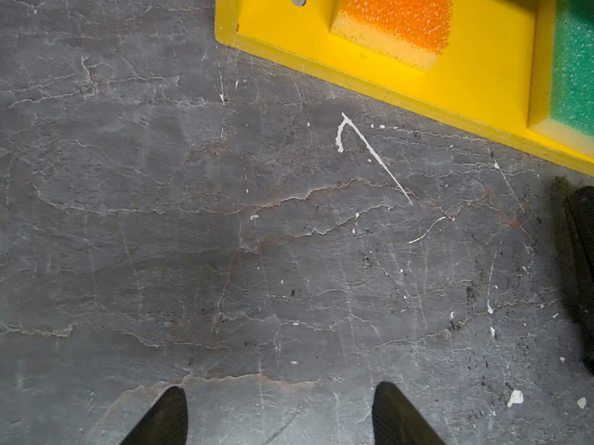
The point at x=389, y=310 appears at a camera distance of 19 cm.
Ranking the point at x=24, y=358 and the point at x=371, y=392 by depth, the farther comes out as the point at x=371, y=392.
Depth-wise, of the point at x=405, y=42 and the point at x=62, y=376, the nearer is the point at x=62, y=376.
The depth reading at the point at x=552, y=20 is 23 cm.
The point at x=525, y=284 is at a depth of 22 cm.
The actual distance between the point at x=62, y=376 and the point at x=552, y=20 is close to 36 cm.
